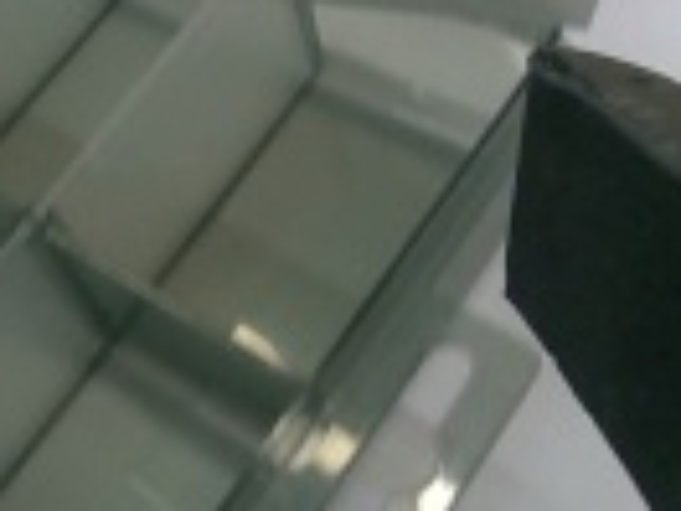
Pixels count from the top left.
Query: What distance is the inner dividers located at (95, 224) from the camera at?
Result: 17.1 centimetres
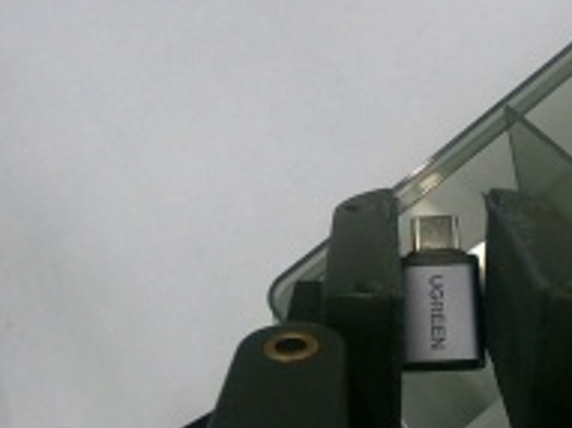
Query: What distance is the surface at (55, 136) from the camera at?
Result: 25.4 centimetres
